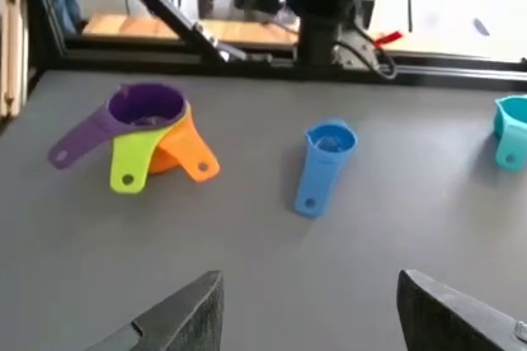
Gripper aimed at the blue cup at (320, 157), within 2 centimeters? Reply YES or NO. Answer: NO.
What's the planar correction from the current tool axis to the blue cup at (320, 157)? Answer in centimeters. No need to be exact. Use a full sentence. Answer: Aligning the claw with the blue cup at (320, 157) in the end effector's frame takes 3 centimeters to the right and 3 centimeters down.
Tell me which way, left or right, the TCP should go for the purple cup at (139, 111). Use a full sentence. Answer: With the gripper as reference, the purple cup at (139, 111) sits to the left.
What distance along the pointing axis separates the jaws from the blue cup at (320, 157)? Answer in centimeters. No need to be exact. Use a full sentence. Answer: Along the gripper's pointing direction, the blue cup at (320, 157) lies ahead of the fingertips by 32 centimeters.
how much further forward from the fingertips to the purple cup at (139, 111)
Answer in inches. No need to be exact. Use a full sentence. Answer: The forward distance from the fingertips along the gripper's pointing direction to the purple cup at (139, 111) is 13 inches.
